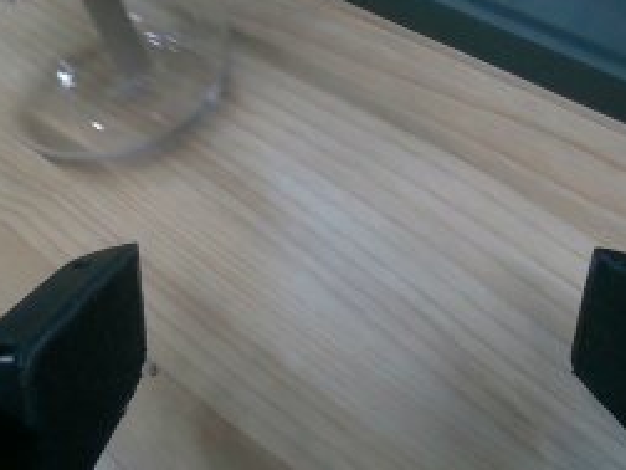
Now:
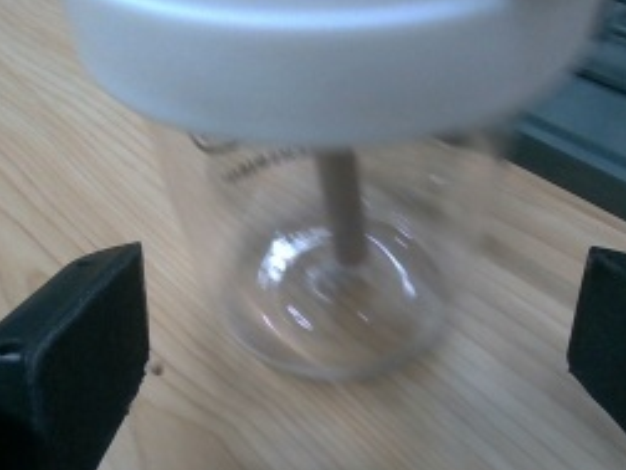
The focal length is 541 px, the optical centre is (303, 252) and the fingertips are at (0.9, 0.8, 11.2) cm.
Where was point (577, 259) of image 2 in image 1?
[351, 58]
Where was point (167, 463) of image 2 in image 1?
out of view
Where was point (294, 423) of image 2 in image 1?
[77, 207]
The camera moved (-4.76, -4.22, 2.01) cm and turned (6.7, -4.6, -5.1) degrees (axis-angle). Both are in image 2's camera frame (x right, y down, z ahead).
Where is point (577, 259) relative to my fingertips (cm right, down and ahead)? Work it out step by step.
In image 1: (351, 58)
Lens distortion: small
With the camera's turn undone = (351, 58) rotated by (-6.7, 4.6, 5.1) degrees = (407, 132)
Shift in x = 407 - 577 = -170 px
Pixels from centre = 407 - 303 = 104 px
Depth = (focal length * move right - pixels from centre * move ahead) / shift = (541 * (-4.76) - 104 * 2.01) / (-170) = (-2575.16 - 209.04) / (-170) = -2784.2 / (-170) = 16.4 cm
Right of the camera = (x - centre x) * depth / focal length = (577 - 303) * 16.4 / 541 = 8.3 cm
Down from the camera = (y - centre y) * depth / focal length = (259 - 252) * 16.4 / 541 = 0.2 cm
From the fingertips = (right, down, depth) - fingertips = (8.3, 0.2, 16.4) - (0.9, 0.8, 11.2) = (7.4, -0.6, 5.2) cm
Between the fingers? no
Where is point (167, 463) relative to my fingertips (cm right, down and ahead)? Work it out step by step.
In image 1: out of view, so can't triangulate
Depth by eye ≈ 12.9 cm
Right of the camera = (x - centre x) * depth / focal length = (167 - 303) * 12.9 / 541 = -3.2 cm
Down from the camera = (y - centre y) * depth / focal length = (463 - 252) * 12.9 / 541 = 5.0 cm
From the fingertips = (right, down, depth) - fingertips = (-3.2, 5.0, 12.9) - (0.9, 0.8, 11.2) = (-4.1, 4.2, 1.7) cm
Between the fingers? no
